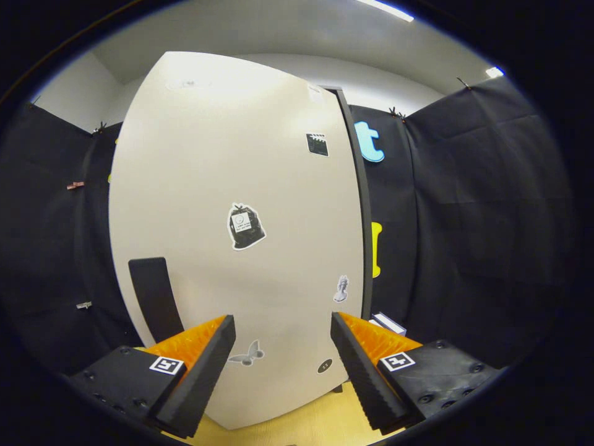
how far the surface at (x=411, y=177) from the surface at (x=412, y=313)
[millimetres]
878 mm.
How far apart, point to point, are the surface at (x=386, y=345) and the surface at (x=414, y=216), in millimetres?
1066 mm.
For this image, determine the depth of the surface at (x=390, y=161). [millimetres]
945 mm.
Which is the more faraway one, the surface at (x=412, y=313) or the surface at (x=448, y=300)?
The surface at (x=412, y=313).
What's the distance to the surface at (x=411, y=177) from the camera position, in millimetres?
972 mm.
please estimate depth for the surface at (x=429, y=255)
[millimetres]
895 mm.
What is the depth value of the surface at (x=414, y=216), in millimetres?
967 mm.
